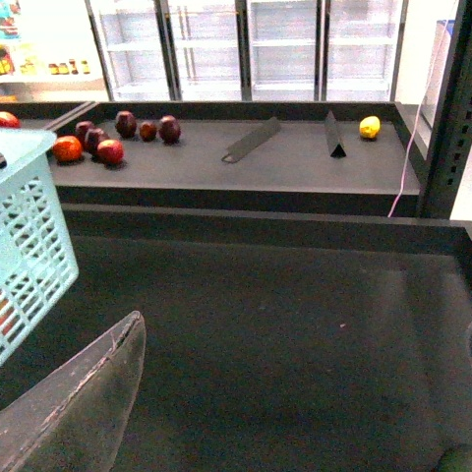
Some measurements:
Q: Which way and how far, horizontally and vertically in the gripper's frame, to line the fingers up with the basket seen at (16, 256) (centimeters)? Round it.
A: Left 29 centimeters, then down 16 centimeters.
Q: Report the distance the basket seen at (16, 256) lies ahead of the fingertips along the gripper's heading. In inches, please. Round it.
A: 11 inches.
